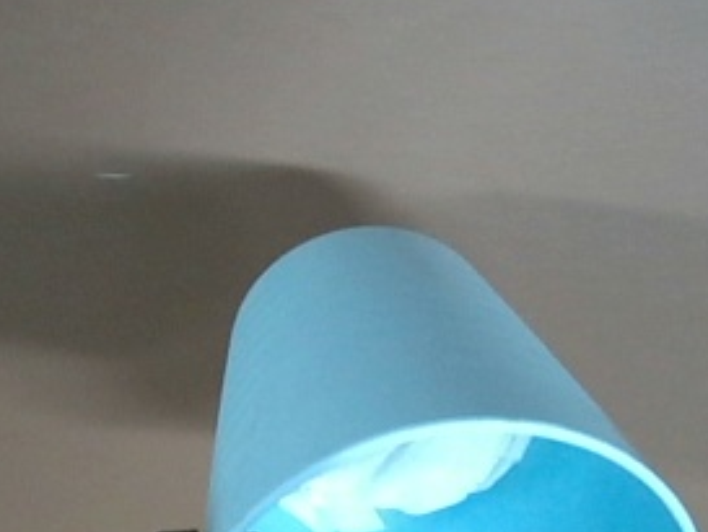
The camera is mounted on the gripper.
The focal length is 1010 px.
I wonder if pixel [584, 520] is further away from the camera than pixel [522, 128].

nope

is the camera less than 14 centimetres away from the blue cup at pixel [452, 476]

nope

What's the range from the camera to pixel [149, 237]?

approx. 24.0 centimetres

